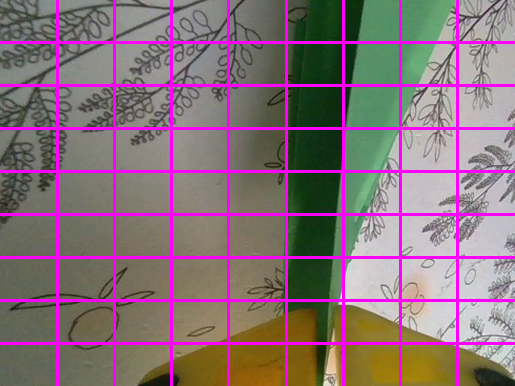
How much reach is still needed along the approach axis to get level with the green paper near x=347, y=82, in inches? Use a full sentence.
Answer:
Depth-wise, along the approach, the green paper near x=347, y=82 lies in front of the fingers by 0.8 inches.
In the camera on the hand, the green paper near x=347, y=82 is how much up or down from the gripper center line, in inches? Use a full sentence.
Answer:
Seen from the wrist camera, the green paper near x=347, y=82 sits off the gripper axis vertically, at 2.0 inches up.
